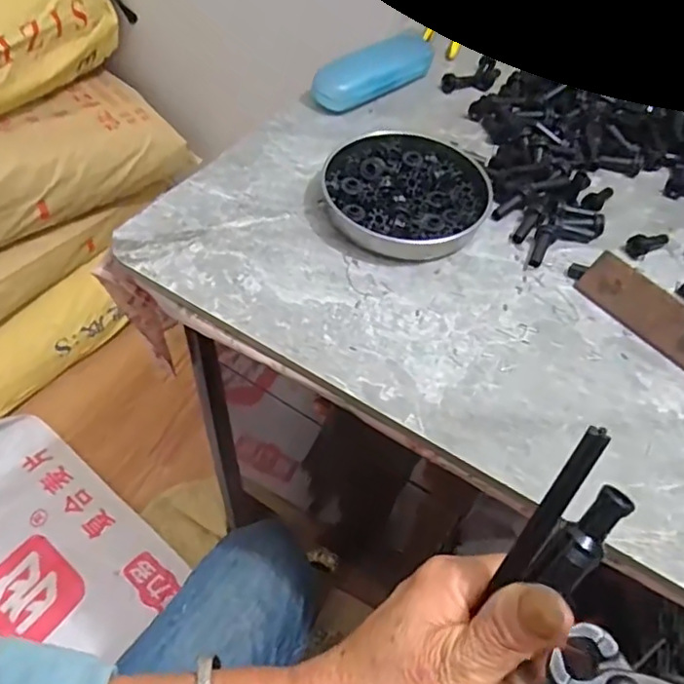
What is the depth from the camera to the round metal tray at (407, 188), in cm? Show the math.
Edge pixels: (323, 195), (493, 195)
Real span across the view ≈ 14.5 cm
Span in pixels = 493 - 323 = 170 px
Focal length ≈ 610 px
Distance = focal length · real span / span in pixels = 610 · 14.5 / 170 = 52.0 cm
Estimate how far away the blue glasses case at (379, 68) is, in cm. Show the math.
Edge pixels: (311, 98), (431, 46)
Real span across the view ≈ 13.5 cm
Span in pixels = √((431 - 311)² + (98 - 46)²) = 131 px
Distance = focal length · real span / span in pixels = 610 · 13.5 / 131 = 62.9 cm
